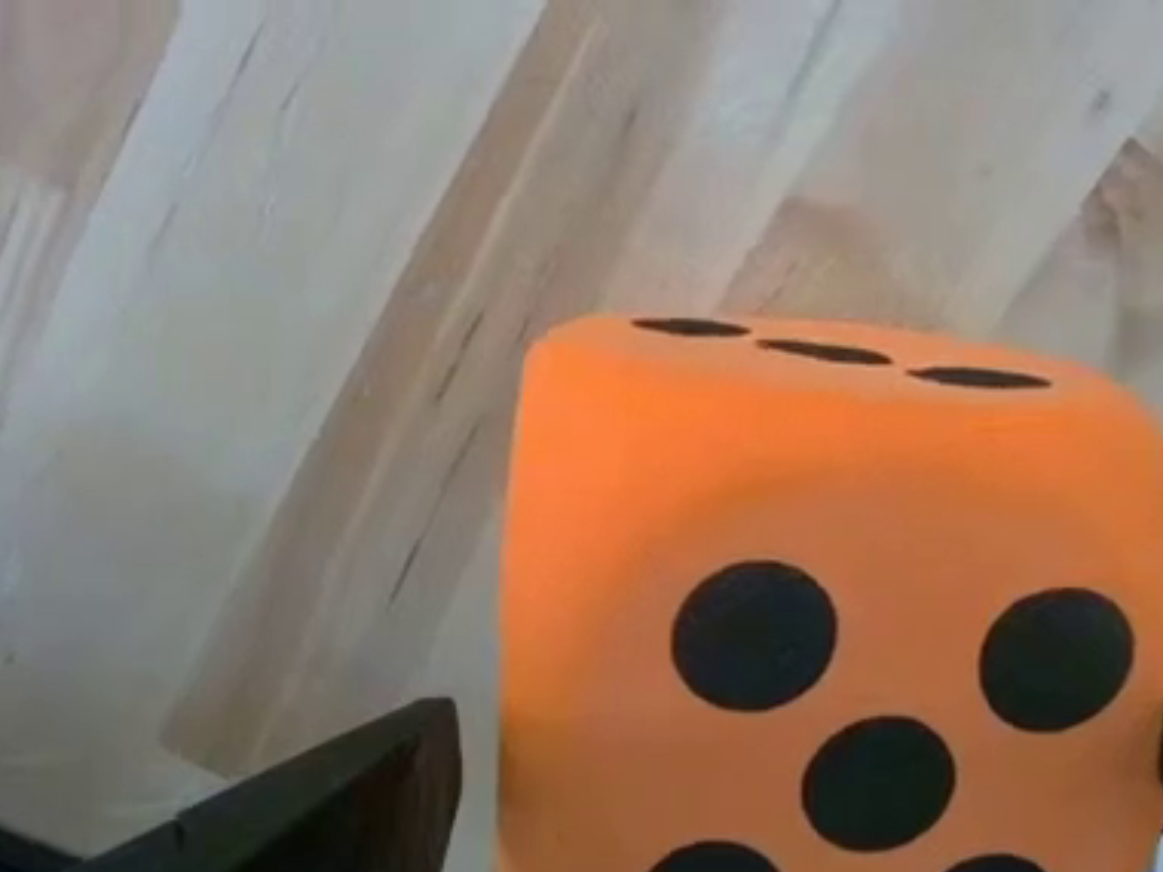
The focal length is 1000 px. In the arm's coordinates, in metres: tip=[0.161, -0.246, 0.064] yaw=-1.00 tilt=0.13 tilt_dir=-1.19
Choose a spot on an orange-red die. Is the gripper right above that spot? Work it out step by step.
Orange-red die: at (852, 561)
Going straight down, the gripper lands at: (819, 732)
Gap right in the picture: about 0.002 m
Gap up in the picture: about 0.023 m
Picture right, in the arm's axes = (cos(yaw), sin(yaw)) = (cos(-1.00), sin(-1.00)) = (0.540, -0.841)
Picture up, in the arm's axes = (-sin(yaw), cos(yaw)) = (0.841, 0.540)
Move = gap right * picture right + gap up * picture up = 0.002 * (0.540, -0.841) + 0.023 * (0.841, 0.540) = (0.020, 0.011) m
New position = tip + move = (0.161, -0.246) + (0.020, 0.011) = (0.181, -0.235) m
Length of the move = sqrt(0.020^2 + 0.011^2) = 0.023 m
Lined up (within 0.02 m)? 0.023 >= 0.02, so no
